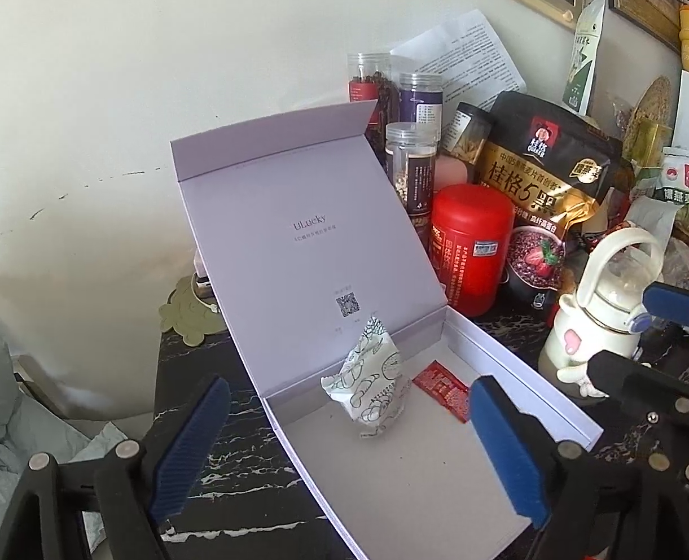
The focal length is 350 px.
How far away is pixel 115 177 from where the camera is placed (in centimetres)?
41.3

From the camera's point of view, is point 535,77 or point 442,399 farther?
point 535,77

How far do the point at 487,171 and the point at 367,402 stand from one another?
1.213ft

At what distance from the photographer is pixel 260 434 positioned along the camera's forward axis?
0.32 metres

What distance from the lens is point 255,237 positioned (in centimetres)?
32.3

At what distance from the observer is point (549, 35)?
0.44 meters

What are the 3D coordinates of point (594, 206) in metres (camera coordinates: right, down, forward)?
(0.288, -0.085, 0.318)

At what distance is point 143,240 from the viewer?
480 millimetres

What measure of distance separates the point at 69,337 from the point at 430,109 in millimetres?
746

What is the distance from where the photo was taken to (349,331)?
1.076 ft

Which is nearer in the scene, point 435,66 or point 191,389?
point 191,389

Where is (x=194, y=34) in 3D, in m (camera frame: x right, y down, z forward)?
(-0.198, -0.321, 0.339)

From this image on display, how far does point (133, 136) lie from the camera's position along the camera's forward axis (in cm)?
39.1

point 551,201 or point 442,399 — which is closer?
point 442,399

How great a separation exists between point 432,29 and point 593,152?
0.29m

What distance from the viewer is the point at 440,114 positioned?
40.6 centimetres

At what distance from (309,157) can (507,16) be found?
44.6 cm

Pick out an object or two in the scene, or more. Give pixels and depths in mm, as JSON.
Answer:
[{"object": "white patterned snack packet", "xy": [368, 390], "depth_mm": 279}, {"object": "open lavender box", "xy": [512, 372], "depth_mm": 316}, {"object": "small red sachet", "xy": [443, 390], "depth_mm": 340}]
